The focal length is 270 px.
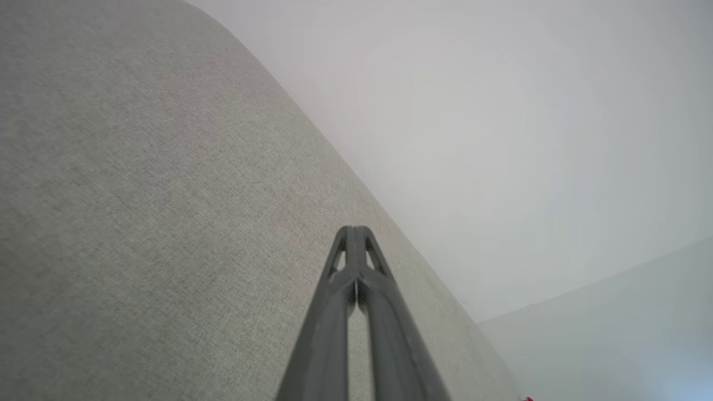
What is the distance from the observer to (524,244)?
2.326 feet

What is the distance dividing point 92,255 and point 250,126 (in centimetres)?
19.4

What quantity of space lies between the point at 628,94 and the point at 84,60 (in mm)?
765

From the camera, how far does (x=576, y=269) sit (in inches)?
28.41

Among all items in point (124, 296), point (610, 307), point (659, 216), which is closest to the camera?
point (124, 296)

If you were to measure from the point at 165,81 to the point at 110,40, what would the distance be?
0.161 feet

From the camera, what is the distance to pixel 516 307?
2.685 feet

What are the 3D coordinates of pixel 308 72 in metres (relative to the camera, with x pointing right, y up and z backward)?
(-0.108, 0.304, -0.581)

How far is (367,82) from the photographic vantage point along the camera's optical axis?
1.887ft

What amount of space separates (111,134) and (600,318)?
3.810 feet

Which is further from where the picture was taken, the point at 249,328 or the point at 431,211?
the point at 431,211

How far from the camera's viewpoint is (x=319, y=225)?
287 mm

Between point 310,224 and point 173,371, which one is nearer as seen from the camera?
point 173,371

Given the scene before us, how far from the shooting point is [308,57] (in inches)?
22.38

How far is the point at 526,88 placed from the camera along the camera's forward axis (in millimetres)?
519

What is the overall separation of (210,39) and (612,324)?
3.837 feet

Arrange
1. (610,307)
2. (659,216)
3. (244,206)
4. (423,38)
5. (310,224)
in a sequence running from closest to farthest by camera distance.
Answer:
(244,206)
(310,224)
(423,38)
(659,216)
(610,307)

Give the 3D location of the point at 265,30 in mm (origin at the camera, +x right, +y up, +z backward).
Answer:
(-194, 381, -555)

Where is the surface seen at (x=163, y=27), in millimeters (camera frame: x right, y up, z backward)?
(-208, 199, -277)

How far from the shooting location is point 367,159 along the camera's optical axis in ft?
2.163

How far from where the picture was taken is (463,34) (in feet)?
1.626

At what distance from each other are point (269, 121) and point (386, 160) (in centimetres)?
37.3

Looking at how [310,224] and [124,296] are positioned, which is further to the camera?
[310,224]
